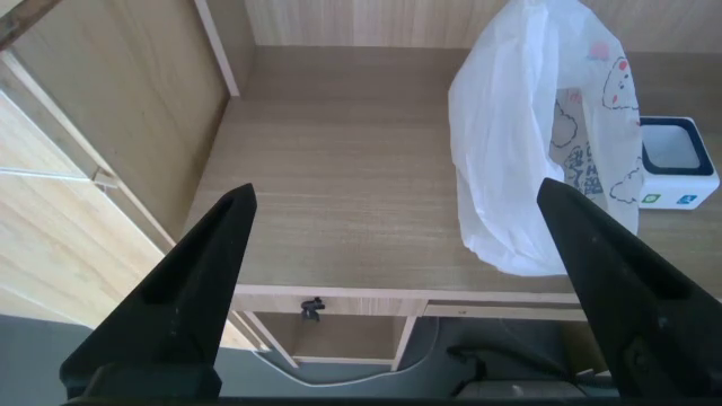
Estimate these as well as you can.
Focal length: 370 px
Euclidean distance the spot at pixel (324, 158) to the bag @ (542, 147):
0.28 metres
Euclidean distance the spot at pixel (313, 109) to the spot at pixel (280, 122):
0.05 metres
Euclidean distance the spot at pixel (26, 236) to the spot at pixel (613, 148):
0.76 metres
